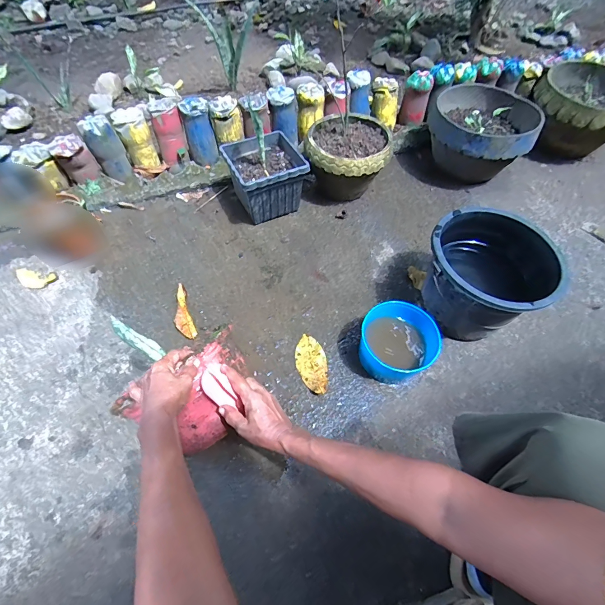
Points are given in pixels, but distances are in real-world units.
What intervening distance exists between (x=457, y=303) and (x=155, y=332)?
0.702m

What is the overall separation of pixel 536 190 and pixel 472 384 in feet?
2.581

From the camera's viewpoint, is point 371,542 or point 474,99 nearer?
point 371,542

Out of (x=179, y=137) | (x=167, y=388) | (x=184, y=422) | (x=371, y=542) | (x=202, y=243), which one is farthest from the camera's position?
(x=179, y=137)

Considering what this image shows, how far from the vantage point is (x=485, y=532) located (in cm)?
29.3

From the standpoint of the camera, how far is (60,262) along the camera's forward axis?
3.300ft

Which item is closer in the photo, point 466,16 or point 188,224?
point 188,224

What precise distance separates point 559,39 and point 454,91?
1.432m

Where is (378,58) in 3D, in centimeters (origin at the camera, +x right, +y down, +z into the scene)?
(37.5, -120.3, 167.4)

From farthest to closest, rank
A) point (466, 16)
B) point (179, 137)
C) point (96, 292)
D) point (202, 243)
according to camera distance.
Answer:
point (466, 16) > point (179, 137) > point (202, 243) > point (96, 292)

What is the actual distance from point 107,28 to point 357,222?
187.8 cm

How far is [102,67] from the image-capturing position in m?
1.638

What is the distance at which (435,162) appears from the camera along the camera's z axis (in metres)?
1.177

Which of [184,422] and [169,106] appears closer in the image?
[184,422]

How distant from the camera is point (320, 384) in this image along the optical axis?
0.747 m

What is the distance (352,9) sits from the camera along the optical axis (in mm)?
2051

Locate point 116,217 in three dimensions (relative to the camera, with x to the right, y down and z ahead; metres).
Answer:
(-0.568, -0.258, 1.035)

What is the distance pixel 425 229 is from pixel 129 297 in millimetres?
857

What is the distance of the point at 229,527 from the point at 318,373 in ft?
1.110

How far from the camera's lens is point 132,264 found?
0.927 meters

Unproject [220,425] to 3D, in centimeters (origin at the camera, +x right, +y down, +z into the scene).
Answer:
(-13.6, 20.3, 56.2)

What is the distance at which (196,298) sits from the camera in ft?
2.871

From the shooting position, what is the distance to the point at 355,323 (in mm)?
853
